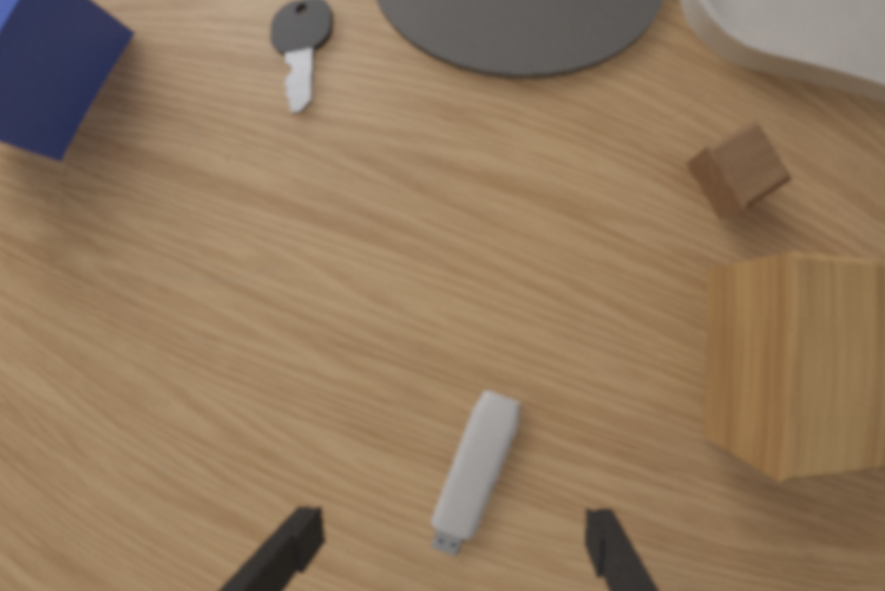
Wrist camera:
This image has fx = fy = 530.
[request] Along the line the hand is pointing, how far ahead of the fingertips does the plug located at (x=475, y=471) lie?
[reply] about 2.4 centimeters
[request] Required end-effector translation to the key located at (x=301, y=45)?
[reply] left by 4.8 centimeters / up by 12.9 centimeters / forward by 2.9 centimeters
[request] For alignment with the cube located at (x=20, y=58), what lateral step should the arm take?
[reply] left by 13.3 centimeters
